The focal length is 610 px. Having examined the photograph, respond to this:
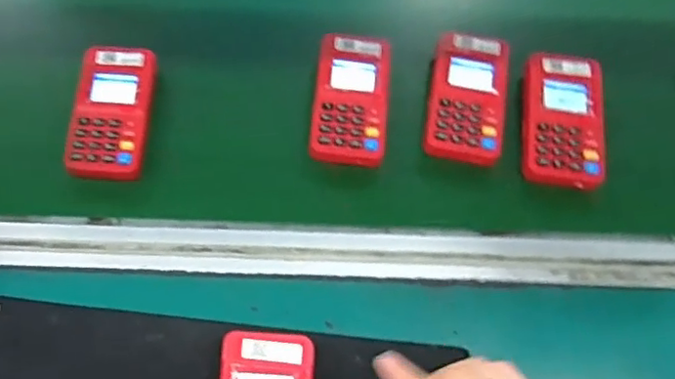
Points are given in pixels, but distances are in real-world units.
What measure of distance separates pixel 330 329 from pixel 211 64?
537mm

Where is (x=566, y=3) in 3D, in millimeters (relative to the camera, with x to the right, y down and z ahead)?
(560, -461, 1659)

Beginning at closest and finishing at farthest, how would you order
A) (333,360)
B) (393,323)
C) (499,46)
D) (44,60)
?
(333,360)
(393,323)
(499,46)
(44,60)

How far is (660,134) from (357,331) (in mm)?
356

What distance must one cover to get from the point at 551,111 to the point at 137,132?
35.3cm

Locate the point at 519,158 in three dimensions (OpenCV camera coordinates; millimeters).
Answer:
(150, -25, 546)

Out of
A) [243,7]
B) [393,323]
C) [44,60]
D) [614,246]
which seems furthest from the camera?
[243,7]

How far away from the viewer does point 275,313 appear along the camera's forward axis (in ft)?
1.484

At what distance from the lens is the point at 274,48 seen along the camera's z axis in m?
0.926

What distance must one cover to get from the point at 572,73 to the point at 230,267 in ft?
1.142

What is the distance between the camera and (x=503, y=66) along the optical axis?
0.576 meters

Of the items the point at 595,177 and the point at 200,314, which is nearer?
the point at 200,314

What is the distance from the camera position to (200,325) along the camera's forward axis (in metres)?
0.433

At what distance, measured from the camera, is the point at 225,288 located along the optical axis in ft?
1.489

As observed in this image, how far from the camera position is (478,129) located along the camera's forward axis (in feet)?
1.778

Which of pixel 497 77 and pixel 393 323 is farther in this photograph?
pixel 497 77

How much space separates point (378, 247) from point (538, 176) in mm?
150

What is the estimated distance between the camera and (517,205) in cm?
54.6

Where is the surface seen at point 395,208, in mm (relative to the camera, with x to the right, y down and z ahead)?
(47, 17, 540)

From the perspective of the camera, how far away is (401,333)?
0.466 metres

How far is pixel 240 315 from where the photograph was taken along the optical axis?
1.453 feet

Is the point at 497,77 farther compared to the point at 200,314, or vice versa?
the point at 497,77

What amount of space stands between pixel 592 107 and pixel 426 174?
153mm
